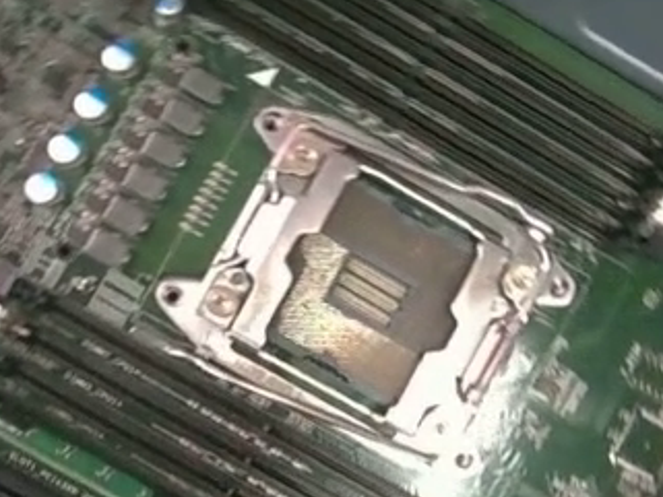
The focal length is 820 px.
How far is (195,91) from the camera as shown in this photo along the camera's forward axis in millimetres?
223

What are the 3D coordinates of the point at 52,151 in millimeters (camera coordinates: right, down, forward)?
(-75, -26, 214)

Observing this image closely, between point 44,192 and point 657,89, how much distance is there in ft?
0.576

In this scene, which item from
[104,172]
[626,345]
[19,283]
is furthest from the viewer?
[626,345]

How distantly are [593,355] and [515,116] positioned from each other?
0.237 ft

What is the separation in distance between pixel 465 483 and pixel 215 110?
127 mm

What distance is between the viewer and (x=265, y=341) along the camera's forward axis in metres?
0.224

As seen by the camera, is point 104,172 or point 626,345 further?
point 626,345

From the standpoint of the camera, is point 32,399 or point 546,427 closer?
point 32,399

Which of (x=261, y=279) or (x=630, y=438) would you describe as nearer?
(x=261, y=279)

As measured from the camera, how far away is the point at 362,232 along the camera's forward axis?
0.756 feet

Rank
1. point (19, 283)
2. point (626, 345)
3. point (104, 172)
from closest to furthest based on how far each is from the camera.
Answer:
point (19, 283), point (104, 172), point (626, 345)

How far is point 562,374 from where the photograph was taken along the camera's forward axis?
0.239m

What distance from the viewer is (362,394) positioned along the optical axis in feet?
0.747

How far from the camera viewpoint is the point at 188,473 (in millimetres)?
216

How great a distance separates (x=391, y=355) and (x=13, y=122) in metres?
0.124

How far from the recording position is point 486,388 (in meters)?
0.231

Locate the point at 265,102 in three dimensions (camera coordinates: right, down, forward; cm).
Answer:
(-1.9, -4.1, 23.3)

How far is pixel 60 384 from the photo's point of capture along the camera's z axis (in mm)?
212

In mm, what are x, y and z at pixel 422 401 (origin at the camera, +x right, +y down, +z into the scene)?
(25, 42, 227)

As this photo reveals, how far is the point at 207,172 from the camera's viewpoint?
22.8 cm

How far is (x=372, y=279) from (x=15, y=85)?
0.114 m

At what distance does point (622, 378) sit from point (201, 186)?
0.133 metres
